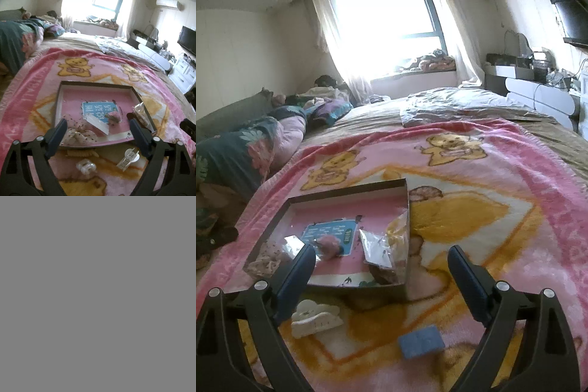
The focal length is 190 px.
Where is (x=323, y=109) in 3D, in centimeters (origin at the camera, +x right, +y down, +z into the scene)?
(-51.8, -66.6, 123.3)

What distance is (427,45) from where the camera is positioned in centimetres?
227.9

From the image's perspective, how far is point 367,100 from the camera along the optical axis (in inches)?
88.21

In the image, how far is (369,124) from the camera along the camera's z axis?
0.94 metres

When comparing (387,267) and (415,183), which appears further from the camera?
(415,183)

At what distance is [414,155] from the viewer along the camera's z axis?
20.25 inches

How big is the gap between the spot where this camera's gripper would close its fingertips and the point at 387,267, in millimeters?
102

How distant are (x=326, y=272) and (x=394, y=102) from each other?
55.61 inches

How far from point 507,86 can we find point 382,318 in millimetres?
2499

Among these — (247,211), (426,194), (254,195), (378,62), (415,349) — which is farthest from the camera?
(378,62)

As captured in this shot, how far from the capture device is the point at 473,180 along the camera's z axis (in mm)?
370

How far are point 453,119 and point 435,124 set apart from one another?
0.387 ft

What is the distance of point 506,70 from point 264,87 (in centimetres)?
299.2

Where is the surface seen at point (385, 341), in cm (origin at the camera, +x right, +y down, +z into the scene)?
(-0.5, 16.8, 16.5)

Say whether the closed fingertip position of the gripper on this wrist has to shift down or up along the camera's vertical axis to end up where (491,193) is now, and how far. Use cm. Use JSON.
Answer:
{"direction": "up", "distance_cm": 4.4}

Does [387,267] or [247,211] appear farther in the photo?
[247,211]

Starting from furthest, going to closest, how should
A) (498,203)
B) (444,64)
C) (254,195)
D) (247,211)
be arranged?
(444,64)
(254,195)
(247,211)
(498,203)

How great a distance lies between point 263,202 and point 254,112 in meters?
1.56

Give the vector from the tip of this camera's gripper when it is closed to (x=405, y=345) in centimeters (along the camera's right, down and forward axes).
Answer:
(2.3, 11.2, 1.2)

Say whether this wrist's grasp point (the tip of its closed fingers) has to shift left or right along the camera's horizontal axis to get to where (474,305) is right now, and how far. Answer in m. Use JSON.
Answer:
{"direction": "right", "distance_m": 0.049}

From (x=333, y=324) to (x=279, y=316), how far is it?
0.17 m

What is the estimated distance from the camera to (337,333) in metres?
0.18

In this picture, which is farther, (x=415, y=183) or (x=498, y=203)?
(x=415, y=183)

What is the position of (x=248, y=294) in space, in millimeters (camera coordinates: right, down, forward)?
(-66, 46, 57)

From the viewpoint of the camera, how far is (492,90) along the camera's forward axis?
196.8cm

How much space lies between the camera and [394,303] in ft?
0.68

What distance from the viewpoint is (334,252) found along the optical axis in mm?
276
